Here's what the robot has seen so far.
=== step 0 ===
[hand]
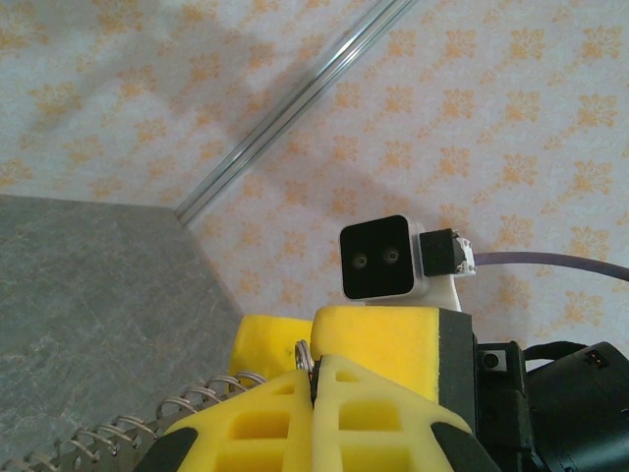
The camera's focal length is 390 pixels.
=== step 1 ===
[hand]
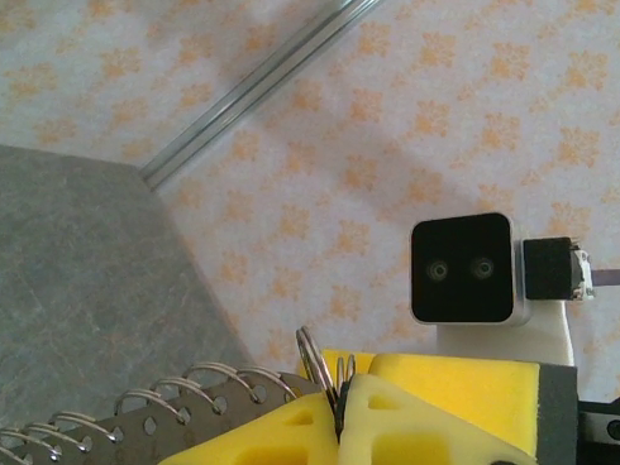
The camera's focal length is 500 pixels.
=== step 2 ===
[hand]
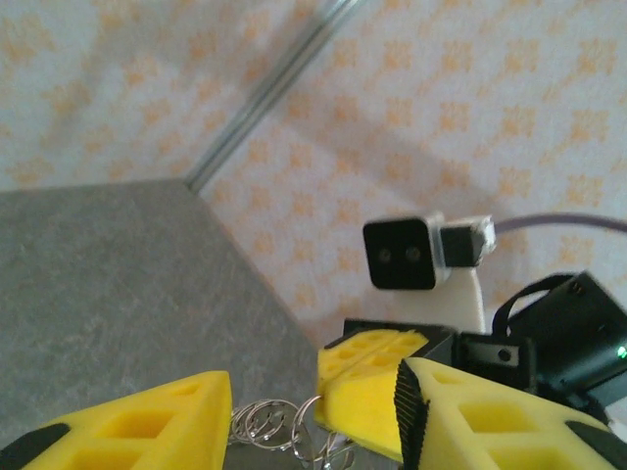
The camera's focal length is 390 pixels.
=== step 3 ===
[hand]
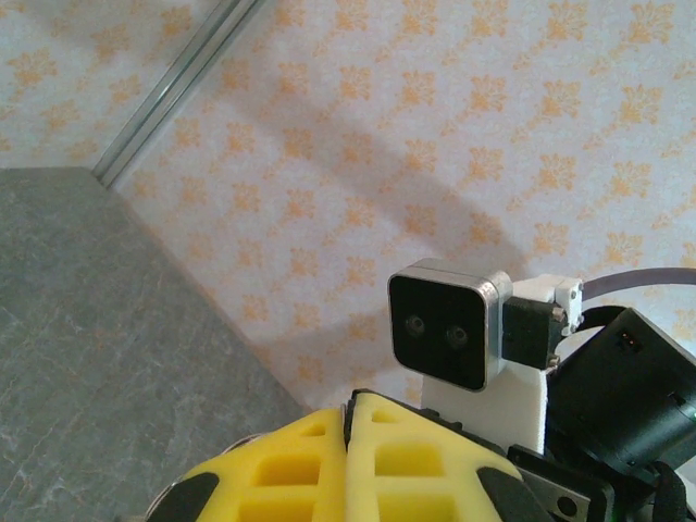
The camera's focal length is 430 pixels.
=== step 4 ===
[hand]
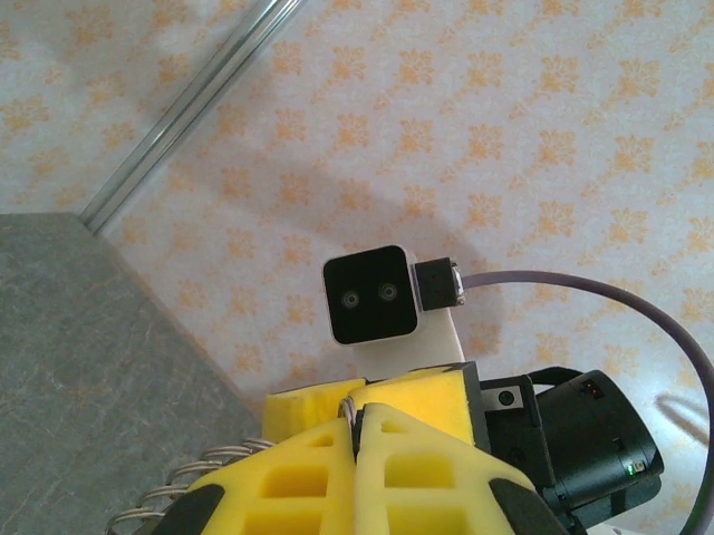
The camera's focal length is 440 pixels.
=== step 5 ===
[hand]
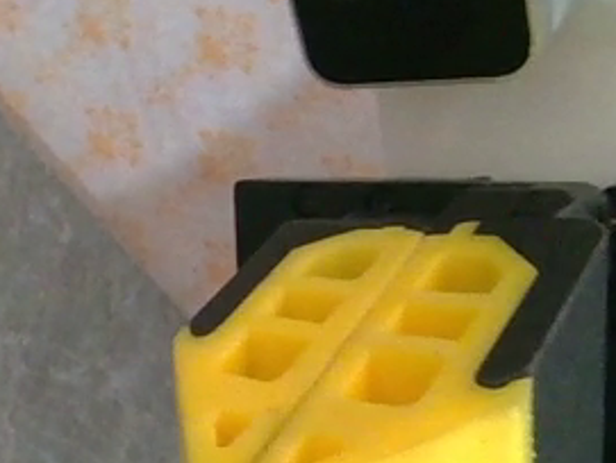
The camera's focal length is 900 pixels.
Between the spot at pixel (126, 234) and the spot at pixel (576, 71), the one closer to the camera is the spot at pixel (576, 71).
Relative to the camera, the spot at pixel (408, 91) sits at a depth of 17.1 cm.
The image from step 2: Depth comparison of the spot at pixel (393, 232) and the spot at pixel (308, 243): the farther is the spot at pixel (308, 243).
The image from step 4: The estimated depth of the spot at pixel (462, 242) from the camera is 63.0 cm.
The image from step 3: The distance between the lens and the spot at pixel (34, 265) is 50.1 cm.
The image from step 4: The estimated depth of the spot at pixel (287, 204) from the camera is 67.0 cm.
